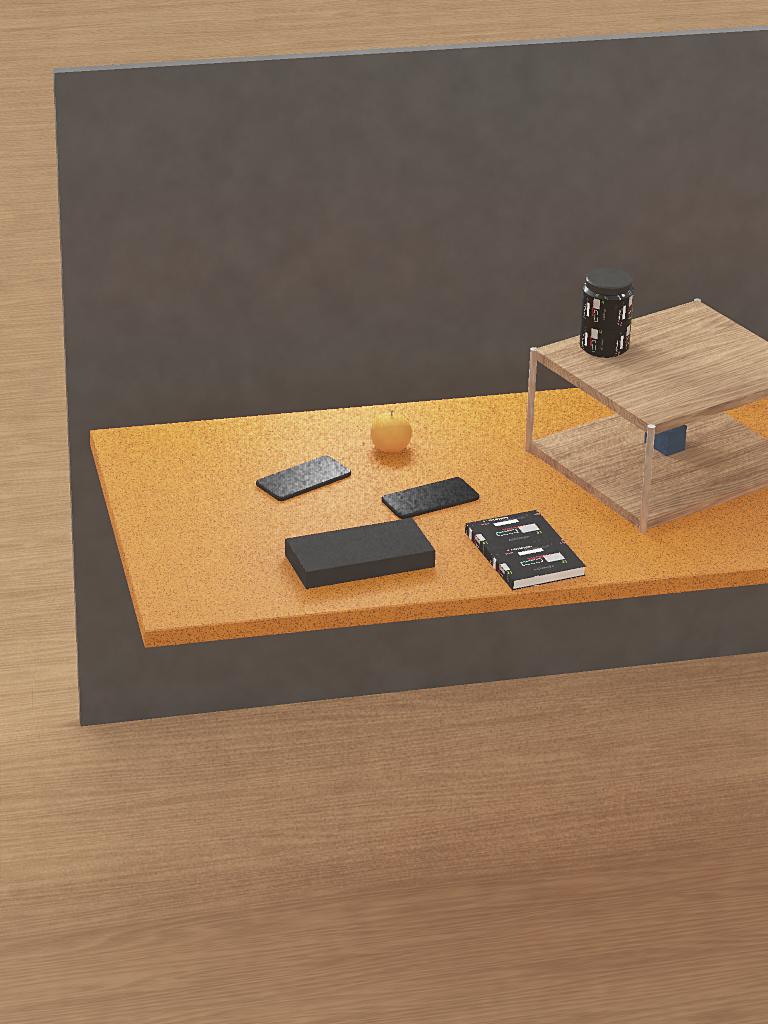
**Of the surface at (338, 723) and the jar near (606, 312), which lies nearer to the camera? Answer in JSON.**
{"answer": "jar near (606, 312)"}

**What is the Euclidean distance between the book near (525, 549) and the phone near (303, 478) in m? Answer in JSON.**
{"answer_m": 0.40}

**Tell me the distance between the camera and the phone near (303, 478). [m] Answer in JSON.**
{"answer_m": 4.30}

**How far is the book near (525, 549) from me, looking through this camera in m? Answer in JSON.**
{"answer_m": 4.11}

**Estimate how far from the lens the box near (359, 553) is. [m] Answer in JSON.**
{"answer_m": 4.07}

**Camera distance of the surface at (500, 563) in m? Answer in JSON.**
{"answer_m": 4.08}

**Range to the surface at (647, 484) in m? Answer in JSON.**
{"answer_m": 4.15}

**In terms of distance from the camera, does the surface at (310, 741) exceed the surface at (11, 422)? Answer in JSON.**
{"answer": false}

